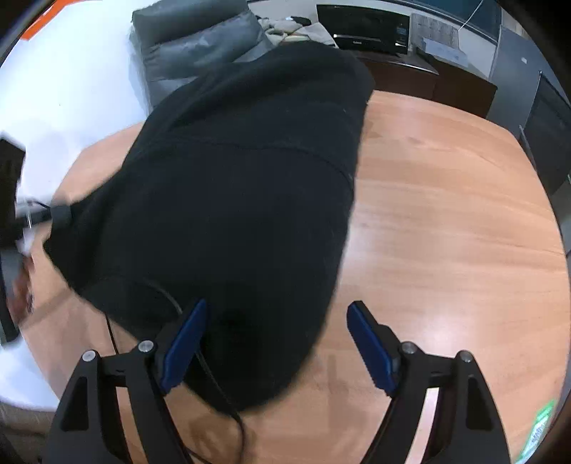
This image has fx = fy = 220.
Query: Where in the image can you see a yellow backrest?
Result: yellow backrest not found
Query: Do you think point (394,283) or point (140,88) is closer to the camera?
Result: point (394,283)
Query: Camera distance of the table @ (446,214)? A rough figure will do. Spell it out.
Result: twenty-one centimetres
